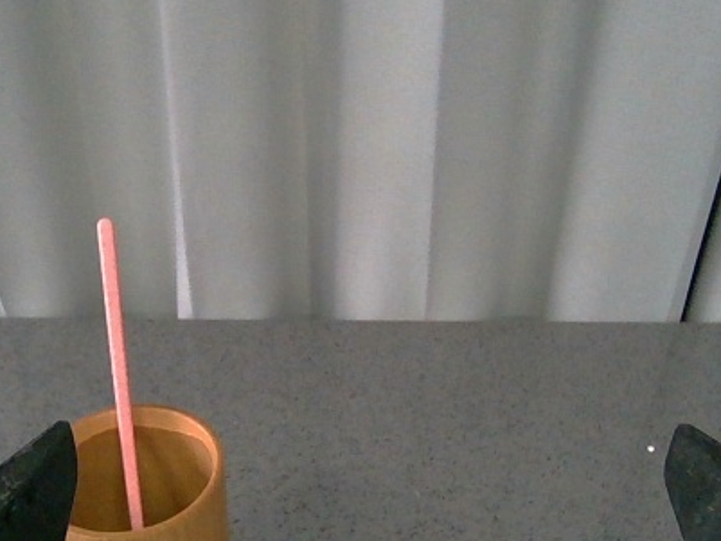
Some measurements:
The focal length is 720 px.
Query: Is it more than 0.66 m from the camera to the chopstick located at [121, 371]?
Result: No
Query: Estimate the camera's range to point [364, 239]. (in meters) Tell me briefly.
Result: 0.622 m or so.
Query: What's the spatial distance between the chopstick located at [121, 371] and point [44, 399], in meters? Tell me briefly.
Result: Just about 0.257 m.
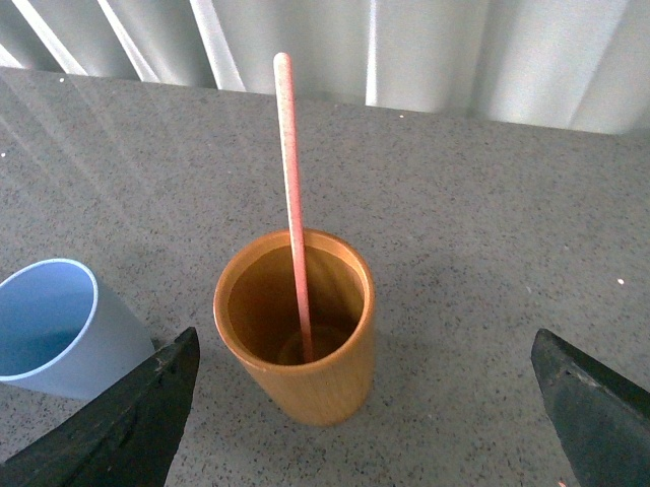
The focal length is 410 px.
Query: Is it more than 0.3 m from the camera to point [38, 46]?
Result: Yes
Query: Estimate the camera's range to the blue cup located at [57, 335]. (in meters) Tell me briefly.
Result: 0.297 m or so.
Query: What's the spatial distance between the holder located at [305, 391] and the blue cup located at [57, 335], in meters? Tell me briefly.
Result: Just about 0.210 m.
